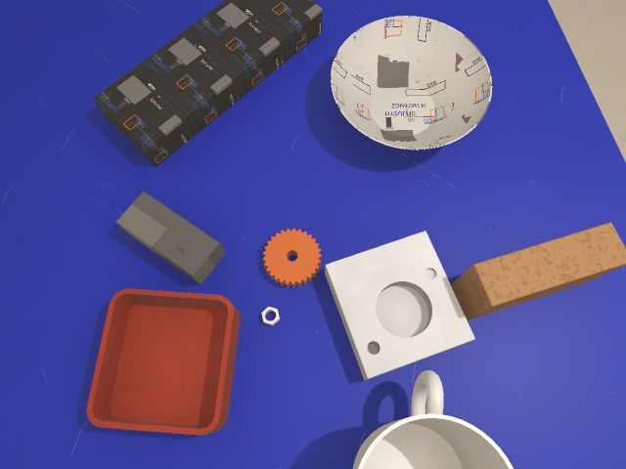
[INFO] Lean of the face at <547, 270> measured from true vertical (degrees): 90
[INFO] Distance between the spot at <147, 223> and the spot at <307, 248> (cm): 13.0
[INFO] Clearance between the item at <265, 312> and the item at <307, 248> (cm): 2.0
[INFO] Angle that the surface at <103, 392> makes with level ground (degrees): 90
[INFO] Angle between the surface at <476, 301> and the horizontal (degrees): 90
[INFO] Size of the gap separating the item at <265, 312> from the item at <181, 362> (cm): 1.8
